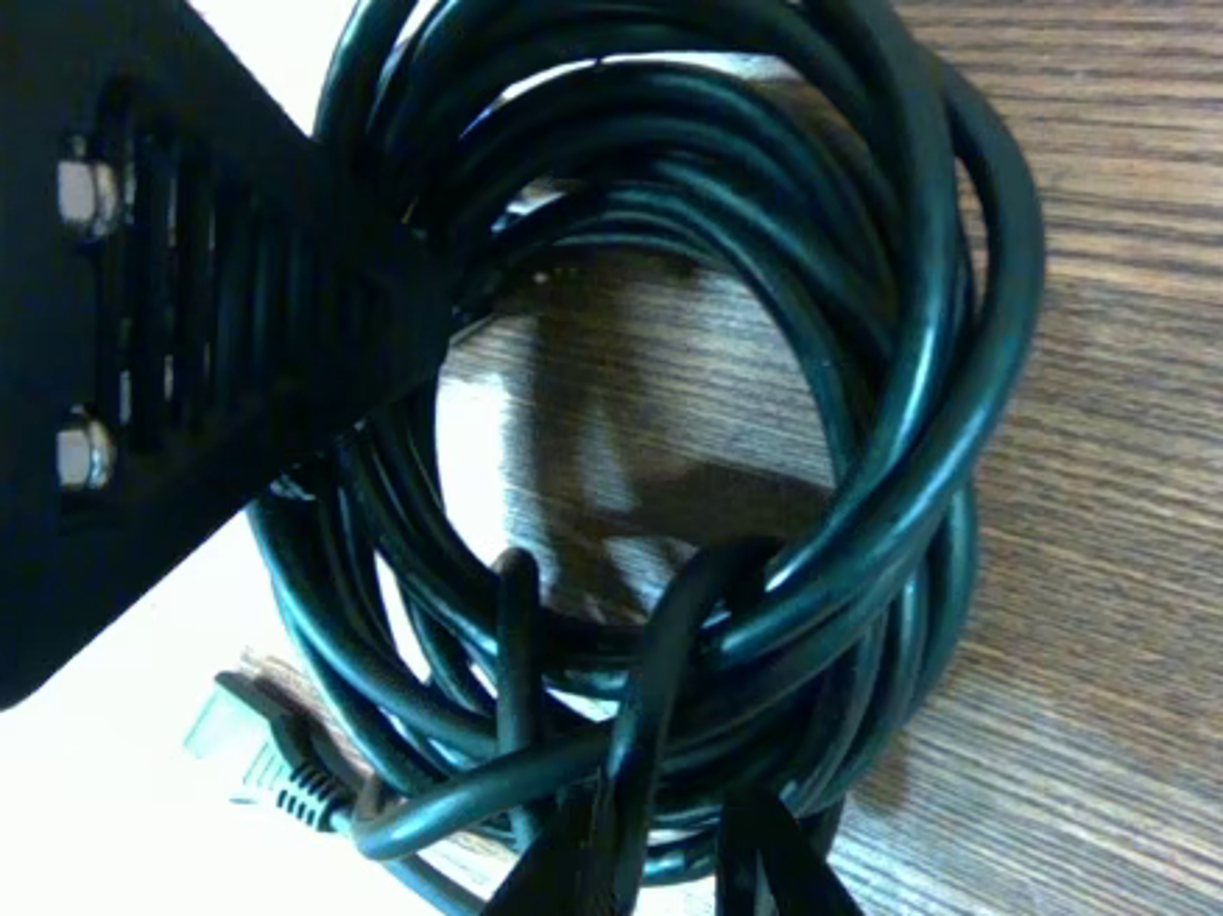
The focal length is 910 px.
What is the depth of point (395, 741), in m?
0.133
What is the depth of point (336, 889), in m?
0.190
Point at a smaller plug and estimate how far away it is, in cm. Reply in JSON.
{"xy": [249, 738], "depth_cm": 19.3}
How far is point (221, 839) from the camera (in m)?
0.210
